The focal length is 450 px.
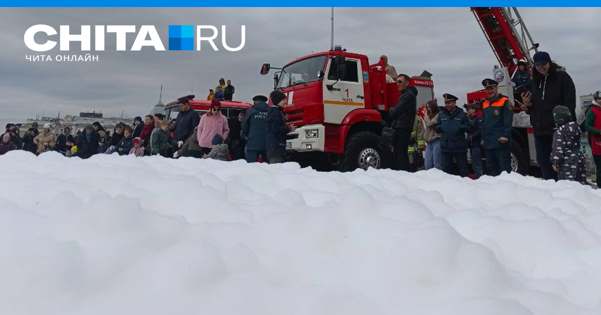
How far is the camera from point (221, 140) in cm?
767

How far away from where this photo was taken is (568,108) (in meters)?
5.23

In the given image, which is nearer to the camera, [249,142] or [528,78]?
[249,142]

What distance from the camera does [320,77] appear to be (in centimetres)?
796

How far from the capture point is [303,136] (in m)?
7.93

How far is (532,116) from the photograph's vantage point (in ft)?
18.6

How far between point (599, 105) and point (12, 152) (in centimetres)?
665

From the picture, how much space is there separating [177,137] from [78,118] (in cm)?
5437

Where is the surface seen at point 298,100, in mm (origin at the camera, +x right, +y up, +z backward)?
(-32, 1056, -8234)

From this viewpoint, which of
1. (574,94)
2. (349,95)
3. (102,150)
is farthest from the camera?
(102,150)

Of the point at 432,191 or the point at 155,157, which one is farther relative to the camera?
the point at 155,157

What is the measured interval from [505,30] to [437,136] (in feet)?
18.6

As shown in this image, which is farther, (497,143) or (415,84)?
(415,84)

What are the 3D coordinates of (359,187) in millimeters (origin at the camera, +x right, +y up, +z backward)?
(324, -163, -2443)

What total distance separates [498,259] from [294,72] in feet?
23.9

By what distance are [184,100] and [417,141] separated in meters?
4.59

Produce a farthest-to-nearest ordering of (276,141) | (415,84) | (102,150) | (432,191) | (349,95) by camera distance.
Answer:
1. (102,150)
2. (415,84)
3. (349,95)
4. (276,141)
5. (432,191)

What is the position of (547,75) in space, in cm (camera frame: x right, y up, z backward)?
(299, 100, -543)

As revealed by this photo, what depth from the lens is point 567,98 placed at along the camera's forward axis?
5.31 meters

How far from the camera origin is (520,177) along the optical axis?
3.44m

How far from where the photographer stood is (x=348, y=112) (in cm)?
809

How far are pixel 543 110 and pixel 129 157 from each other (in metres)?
4.80

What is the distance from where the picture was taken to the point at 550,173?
5641 millimetres
